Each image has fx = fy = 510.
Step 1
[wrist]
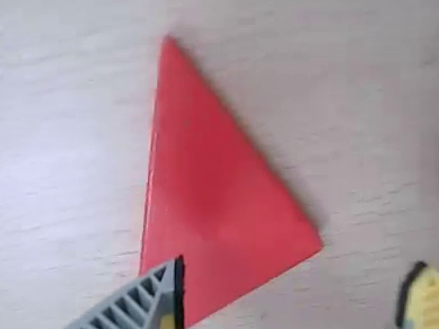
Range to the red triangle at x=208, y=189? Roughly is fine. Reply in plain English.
I'd say 139 mm.
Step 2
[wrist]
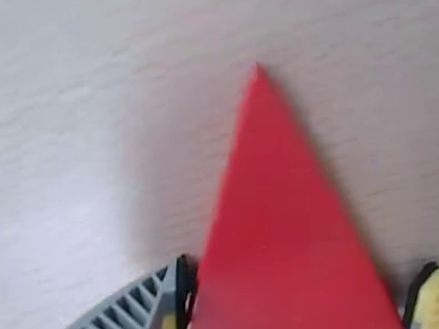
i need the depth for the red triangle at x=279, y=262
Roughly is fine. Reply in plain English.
I'd estimate 117 mm.
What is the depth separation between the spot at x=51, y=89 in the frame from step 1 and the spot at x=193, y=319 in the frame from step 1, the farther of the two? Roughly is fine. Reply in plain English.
26 mm farther.
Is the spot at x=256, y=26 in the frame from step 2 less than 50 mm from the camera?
No.
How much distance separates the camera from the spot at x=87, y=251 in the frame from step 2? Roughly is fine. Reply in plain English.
It's roughly 123 mm from the lens.
